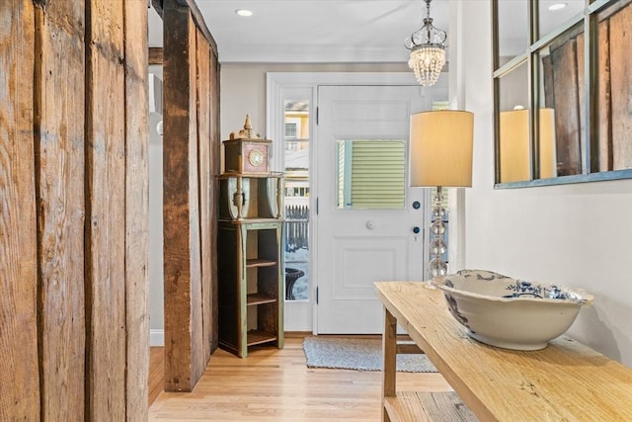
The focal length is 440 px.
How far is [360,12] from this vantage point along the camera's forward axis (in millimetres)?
2883

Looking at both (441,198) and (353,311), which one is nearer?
(441,198)

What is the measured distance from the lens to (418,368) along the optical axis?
3006mm

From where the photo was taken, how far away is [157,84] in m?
3.42

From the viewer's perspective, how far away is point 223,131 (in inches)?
143

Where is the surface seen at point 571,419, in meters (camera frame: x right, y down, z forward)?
(0.39, 0.32, 0.67)

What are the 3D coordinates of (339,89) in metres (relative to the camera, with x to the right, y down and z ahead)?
(0.19, -1.02, 3.65)

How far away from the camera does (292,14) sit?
292 cm

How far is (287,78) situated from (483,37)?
213 cm

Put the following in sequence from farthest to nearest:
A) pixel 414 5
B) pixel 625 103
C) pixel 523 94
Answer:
pixel 414 5 > pixel 523 94 > pixel 625 103

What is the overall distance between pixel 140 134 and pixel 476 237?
1.36m

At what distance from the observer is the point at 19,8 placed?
34.0 inches

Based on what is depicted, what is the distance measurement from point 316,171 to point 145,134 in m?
2.19

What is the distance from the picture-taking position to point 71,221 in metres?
1.06

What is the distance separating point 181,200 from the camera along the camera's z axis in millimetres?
2586

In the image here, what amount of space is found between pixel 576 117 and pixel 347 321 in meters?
2.82

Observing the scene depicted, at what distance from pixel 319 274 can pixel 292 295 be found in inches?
11.5

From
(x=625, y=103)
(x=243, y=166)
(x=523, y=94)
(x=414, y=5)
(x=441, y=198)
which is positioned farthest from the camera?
(x=243, y=166)

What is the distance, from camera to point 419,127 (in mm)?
1742

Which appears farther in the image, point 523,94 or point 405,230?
point 405,230

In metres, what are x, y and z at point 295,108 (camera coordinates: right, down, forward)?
(-0.17, -0.87, 3.71)

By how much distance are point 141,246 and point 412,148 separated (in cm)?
112

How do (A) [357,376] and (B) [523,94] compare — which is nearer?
(B) [523,94]
